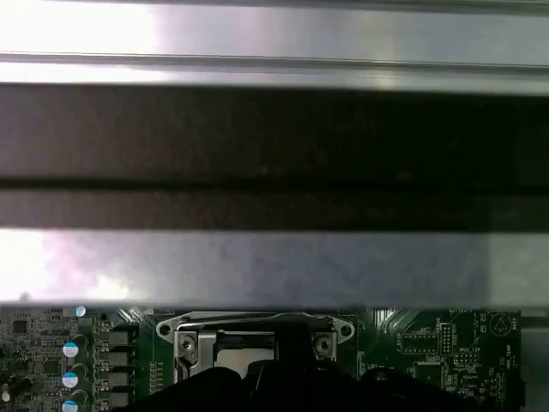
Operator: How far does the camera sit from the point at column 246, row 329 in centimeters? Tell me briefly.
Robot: That's 17.3 cm.
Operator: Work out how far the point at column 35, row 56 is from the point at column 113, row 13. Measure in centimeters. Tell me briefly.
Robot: ~5.2 cm
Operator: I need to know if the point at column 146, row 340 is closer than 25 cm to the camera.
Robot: Yes.
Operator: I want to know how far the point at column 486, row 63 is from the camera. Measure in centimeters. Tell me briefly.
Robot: Looks like 20.8 cm.
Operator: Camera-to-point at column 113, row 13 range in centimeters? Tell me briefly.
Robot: Close to 19.7 cm.
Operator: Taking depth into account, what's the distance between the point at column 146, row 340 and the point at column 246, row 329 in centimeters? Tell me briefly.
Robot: Roughly 5.3 cm.
